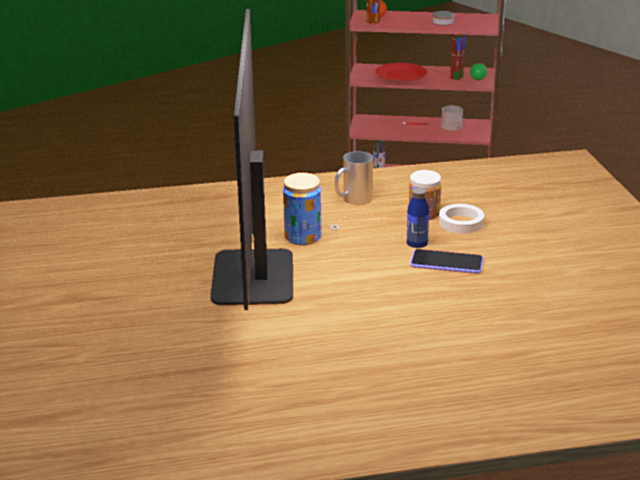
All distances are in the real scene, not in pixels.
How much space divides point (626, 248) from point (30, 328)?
127.9 cm

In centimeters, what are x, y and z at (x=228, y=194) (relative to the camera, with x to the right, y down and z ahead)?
(-22.4, -11.1, 261.1)

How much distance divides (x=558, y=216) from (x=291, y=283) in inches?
27.10

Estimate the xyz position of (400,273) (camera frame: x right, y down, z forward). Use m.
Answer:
(0.171, 0.071, 2.267)

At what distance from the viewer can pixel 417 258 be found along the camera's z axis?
7.567ft

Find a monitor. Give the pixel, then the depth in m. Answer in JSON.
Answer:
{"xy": [252, 214], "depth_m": 2.156}

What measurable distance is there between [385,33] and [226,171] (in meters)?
2.05

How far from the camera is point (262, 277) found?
2.23m

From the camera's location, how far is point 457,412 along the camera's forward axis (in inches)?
72.79

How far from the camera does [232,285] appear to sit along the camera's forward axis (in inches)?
87.10

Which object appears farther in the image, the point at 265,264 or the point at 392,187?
the point at 392,187

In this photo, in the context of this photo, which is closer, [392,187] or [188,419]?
[188,419]

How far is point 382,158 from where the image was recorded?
177.91 inches

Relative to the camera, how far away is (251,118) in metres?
2.26

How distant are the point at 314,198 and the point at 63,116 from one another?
313.2cm

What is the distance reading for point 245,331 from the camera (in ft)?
6.82

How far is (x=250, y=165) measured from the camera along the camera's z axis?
82.84 inches

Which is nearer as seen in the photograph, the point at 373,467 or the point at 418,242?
the point at 373,467
